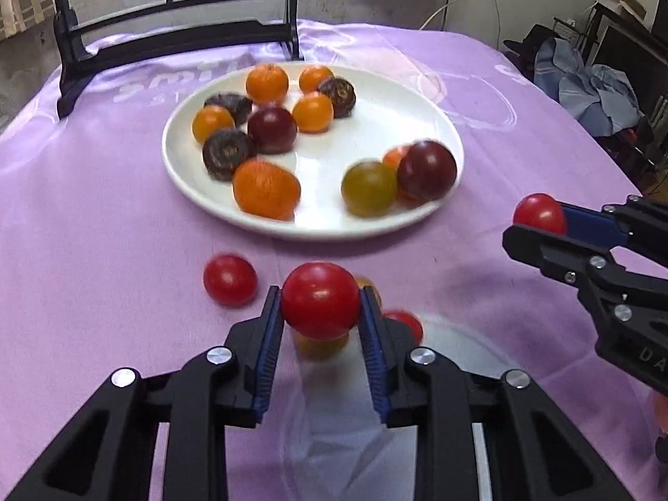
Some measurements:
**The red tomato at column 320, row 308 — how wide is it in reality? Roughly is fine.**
3 centimetres

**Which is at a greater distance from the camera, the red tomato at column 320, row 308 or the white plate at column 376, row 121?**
the white plate

